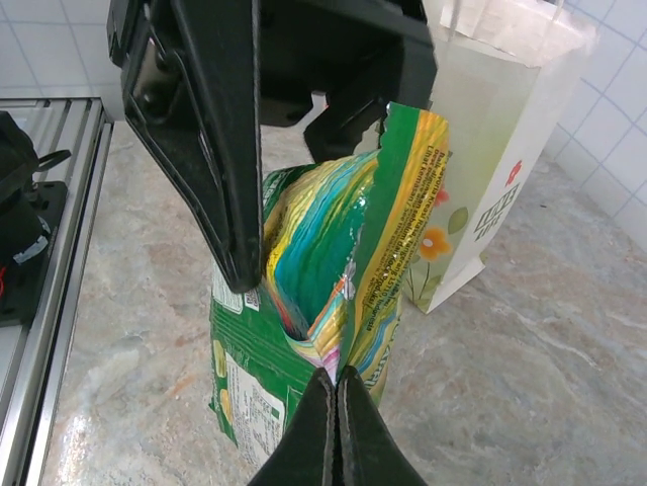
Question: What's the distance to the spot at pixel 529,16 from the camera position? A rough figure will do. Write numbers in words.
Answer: Thirty-six centimetres.

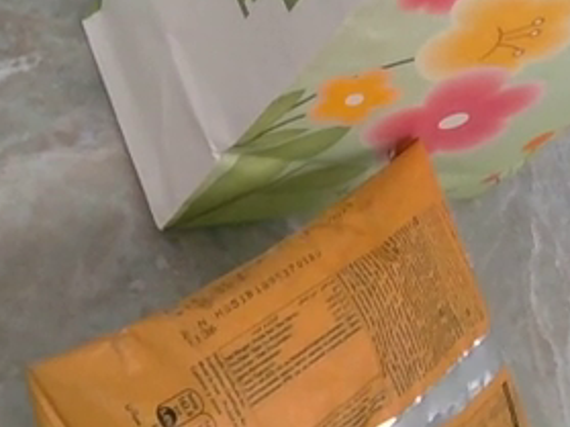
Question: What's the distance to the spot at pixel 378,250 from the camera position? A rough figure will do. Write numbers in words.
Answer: Twenty-seven centimetres.

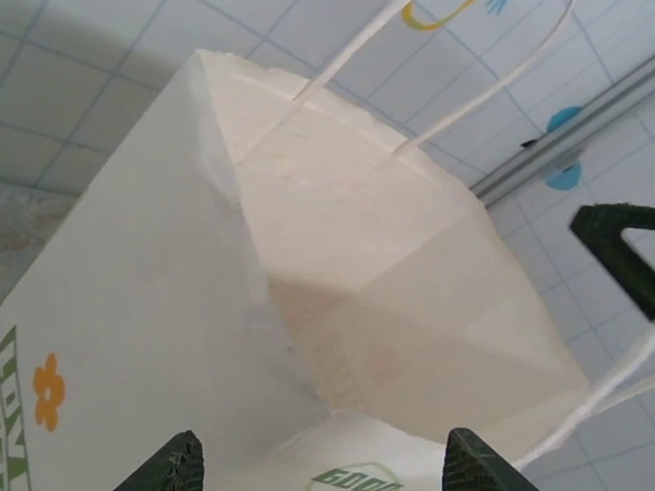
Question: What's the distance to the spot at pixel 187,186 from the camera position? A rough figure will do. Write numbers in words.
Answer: Fifteen centimetres.

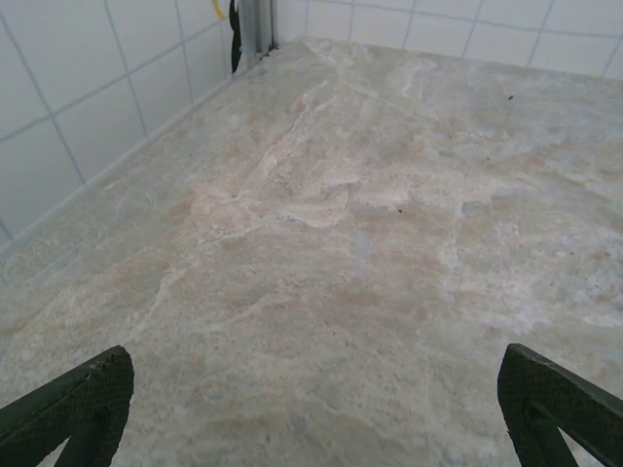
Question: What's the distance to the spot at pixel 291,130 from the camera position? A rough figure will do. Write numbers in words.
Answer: Thirty-one centimetres.

